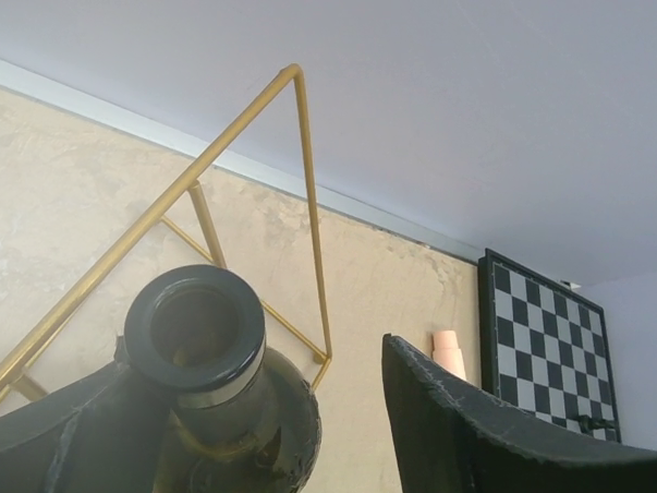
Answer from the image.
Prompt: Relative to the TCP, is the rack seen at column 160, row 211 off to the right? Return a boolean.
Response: false

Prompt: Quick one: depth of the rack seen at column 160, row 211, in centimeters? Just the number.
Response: 16.3

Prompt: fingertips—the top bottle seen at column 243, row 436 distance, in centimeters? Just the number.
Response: 3.1

